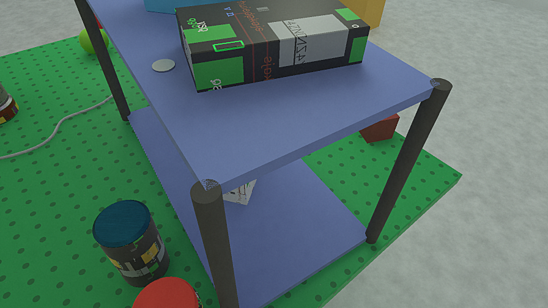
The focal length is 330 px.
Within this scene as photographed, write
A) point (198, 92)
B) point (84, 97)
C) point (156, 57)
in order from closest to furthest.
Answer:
point (198, 92) < point (156, 57) < point (84, 97)

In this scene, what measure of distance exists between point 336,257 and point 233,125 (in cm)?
30.7

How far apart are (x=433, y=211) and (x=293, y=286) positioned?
1166mm

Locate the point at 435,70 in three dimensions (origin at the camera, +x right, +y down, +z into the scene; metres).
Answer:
(1.076, -0.555, 2.199)

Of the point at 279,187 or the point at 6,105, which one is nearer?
the point at 279,187

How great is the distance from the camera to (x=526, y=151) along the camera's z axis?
1.69 m

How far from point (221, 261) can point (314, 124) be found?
0.447ft

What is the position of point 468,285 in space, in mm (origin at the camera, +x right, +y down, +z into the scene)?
(708, 477, 1202)

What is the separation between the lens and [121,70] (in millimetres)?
833

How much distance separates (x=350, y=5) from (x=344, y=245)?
93.83 inches

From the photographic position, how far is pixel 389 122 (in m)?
0.64

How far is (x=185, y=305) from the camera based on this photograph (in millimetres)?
333

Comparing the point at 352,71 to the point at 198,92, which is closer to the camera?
the point at 198,92

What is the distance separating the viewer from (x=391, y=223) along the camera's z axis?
0.54m

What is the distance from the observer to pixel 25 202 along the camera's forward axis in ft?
1.81

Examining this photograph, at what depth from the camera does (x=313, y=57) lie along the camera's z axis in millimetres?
309

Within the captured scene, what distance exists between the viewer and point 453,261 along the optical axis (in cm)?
126.3
